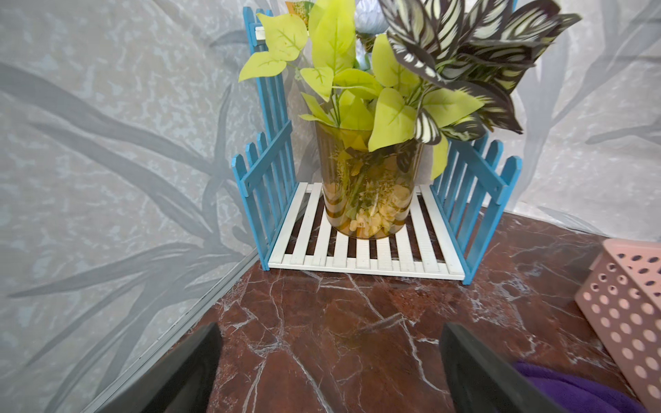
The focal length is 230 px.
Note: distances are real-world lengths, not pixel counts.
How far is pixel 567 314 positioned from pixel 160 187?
51.5 cm

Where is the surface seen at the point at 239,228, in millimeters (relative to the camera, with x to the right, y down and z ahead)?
(-157, 38, 407)

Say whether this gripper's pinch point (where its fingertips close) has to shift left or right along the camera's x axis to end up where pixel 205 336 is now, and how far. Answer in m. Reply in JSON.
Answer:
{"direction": "left", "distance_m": 0.046}

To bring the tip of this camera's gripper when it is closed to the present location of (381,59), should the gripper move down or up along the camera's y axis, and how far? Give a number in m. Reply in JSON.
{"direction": "up", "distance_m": 0.173}

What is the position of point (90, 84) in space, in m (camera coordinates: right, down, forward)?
(-0.224, -0.106, 0.216)

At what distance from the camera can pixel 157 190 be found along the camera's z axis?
28.5cm

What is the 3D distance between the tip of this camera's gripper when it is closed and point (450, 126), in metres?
0.183

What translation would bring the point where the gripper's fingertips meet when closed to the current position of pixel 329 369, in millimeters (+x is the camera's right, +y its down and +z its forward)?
(0, 113, 150)

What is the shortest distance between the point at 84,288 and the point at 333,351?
0.907 feet

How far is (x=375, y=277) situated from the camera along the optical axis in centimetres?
32.9

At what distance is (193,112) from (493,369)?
1.169ft

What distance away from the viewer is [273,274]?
343mm

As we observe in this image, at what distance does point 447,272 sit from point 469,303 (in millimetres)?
42

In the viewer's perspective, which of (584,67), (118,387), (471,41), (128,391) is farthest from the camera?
(584,67)

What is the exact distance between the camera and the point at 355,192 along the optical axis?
1.080ft

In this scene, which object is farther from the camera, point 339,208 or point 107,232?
point 339,208

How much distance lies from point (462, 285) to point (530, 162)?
0.256 metres

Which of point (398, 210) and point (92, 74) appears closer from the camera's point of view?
point (92, 74)

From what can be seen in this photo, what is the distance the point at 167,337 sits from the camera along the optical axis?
28.8 centimetres

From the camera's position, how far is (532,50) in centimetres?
17.8

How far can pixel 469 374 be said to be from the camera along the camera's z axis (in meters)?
0.077

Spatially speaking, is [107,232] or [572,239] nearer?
[107,232]

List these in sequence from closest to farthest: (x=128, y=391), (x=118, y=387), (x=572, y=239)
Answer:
1. (x=128, y=391)
2. (x=118, y=387)
3. (x=572, y=239)

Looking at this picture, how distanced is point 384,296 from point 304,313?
0.350ft

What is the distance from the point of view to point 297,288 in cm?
32.2

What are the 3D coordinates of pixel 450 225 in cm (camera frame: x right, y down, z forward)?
(19.4, 3.1, 37.0)

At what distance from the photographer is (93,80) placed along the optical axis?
0.712 ft
